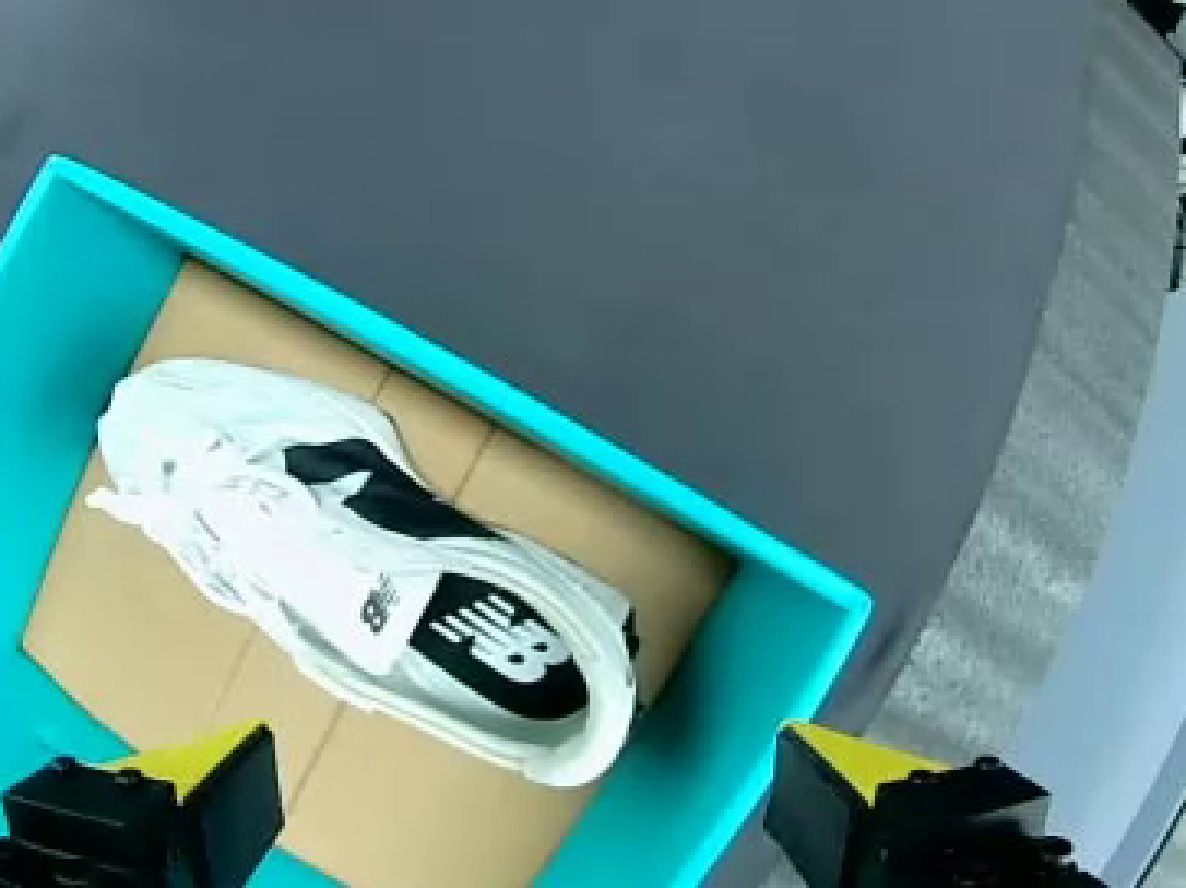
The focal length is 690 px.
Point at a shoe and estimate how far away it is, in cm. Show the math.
Position in the image: (276, 486)
Endpoints: (296, 663), (427, 491)
Size in pixels = √((427 − 296)² + (663 − 491)²) = 216 px
Physical size ≈ 9.0 cm
Depth = focal length × physical size / size in pixels = 690 × 9.0 / 216 = 28.8 cm
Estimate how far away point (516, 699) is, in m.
0.302
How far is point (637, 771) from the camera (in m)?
0.326
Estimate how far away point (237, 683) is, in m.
0.356
